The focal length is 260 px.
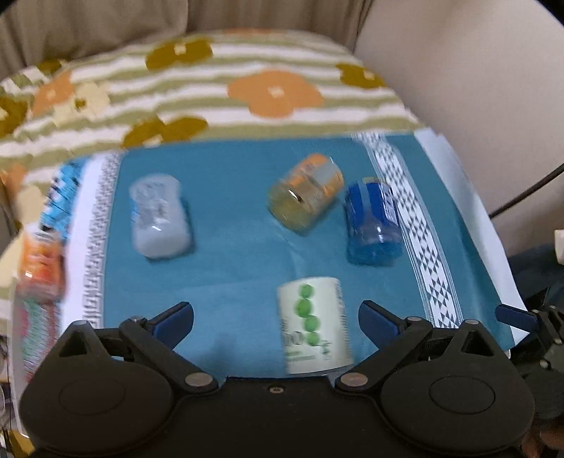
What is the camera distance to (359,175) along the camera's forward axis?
36.9cm

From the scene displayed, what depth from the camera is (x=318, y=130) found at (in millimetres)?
655

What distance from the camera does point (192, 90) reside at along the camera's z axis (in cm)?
67.4

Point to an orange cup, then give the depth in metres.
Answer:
(305, 194), 0.270 metres

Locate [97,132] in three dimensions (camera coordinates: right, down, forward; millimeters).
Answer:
(-519, -322, 581)

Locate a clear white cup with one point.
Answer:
(159, 215)

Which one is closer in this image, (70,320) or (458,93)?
(70,320)

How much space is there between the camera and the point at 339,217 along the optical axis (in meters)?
0.33

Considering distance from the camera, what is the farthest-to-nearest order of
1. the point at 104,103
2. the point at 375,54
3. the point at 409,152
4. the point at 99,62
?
1. the point at 375,54
2. the point at 99,62
3. the point at 104,103
4. the point at 409,152

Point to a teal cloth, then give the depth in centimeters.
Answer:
[229, 247], 29.6 centimeters

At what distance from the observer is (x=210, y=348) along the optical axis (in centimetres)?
24.8

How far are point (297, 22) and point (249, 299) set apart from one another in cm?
142.5

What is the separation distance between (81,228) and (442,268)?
1.639 ft

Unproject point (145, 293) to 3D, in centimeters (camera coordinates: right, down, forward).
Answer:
(-14.4, 5.4, 26.0)

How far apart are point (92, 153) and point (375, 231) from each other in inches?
27.55

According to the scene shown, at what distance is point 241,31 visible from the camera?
0.92 m

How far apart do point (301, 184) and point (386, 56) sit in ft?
3.74

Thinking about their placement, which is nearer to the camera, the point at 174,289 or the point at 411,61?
the point at 174,289

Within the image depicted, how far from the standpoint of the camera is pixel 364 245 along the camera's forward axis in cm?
26.6

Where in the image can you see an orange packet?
[39, 268]

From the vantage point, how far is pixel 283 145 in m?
0.38

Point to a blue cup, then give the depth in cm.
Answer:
(374,222), 26.8 cm
